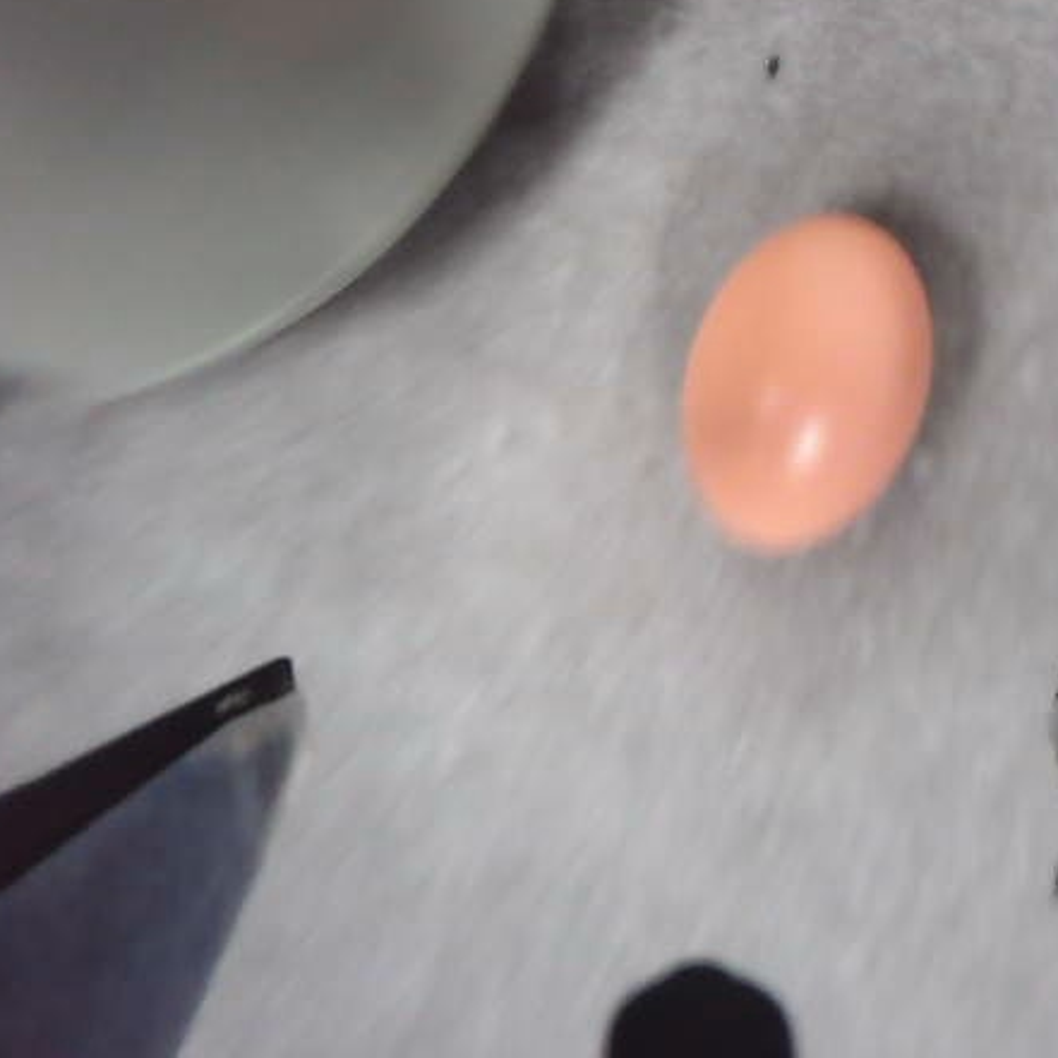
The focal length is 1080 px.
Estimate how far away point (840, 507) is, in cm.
19.0
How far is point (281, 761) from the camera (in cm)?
12.2
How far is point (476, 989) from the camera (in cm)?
23.1
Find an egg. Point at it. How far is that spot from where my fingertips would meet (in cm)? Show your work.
Where the fingertips would meet: pixel (682, 687), depth ≈ 13.4 cm
Egg: pixel (804, 392), depth ≈ 18.5 cm
Ahead = object depth − fingertip depth = 18.5 − 13.4 = 5.1 cm
Right of the fingertips ≈ 2.1 cm
Down from the fingertips ≈ -4.1 cm
Distance = √(ahead² + right² + down²) = √(5.1² + 2.1² + (-4.1)²) = 6.9 cm
